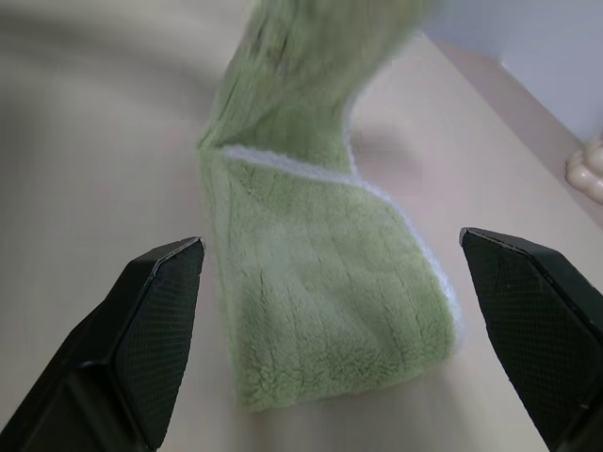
[INFO] the point at <332, 115> camera range: 24 cm.
[INFO] the point at <585, 173> depth value: 45 cm.
[INFO] the point at <372, 202> depth: 24 cm.
[INFO] farthest of the point at <561, 268> and the point at <422, 330>: The point at <422, 330>.
[INFO] lens-to-point at <269, 294> distance: 17 cm.
